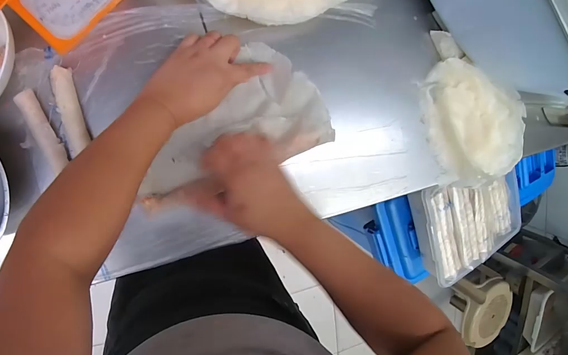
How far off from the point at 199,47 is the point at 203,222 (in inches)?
8.65

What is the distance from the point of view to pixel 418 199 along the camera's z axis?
2.388 feet

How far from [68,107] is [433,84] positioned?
511mm

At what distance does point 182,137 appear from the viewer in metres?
0.410

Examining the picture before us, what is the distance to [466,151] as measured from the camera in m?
0.502

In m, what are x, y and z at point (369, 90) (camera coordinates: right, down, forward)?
(0.126, -0.127, 0.477)

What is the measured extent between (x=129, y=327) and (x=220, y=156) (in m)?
0.233

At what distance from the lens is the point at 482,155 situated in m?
0.536

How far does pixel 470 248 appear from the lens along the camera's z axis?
75.6 cm

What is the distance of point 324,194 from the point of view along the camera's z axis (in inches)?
18.25

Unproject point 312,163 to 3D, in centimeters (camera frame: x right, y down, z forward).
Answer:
(3.8, -1.9, 45.1)

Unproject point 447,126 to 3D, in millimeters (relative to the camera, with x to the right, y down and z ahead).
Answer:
(261, -89, 498)

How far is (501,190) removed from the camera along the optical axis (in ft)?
2.629

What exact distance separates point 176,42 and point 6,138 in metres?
0.246

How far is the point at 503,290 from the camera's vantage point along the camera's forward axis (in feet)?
3.989

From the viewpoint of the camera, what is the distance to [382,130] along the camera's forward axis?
0.491 metres
